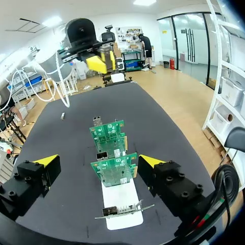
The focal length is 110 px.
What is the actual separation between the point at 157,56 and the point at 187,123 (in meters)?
3.818

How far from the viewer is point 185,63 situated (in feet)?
10.273

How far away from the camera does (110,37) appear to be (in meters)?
1.766

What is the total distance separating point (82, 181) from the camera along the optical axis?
0.805ft

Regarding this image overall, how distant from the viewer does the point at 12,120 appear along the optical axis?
98.4 centimetres

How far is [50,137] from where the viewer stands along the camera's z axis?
39.1 centimetres

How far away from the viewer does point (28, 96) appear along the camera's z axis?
304.9cm

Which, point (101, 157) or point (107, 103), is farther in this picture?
point (107, 103)

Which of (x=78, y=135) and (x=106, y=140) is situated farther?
(x=78, y=135)

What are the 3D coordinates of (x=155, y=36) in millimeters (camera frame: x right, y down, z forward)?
(1622, -3561, 3300)

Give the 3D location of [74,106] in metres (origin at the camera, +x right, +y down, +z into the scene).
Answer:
(-0.271, -0.096, 0.569)

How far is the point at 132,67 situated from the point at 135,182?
3.938 meters

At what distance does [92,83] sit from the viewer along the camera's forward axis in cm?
292.1

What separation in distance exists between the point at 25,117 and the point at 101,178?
126.68 inches

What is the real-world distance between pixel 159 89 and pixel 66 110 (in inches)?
86.04

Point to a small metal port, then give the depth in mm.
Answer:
(98, 121), 195 mm

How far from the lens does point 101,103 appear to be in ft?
1.816
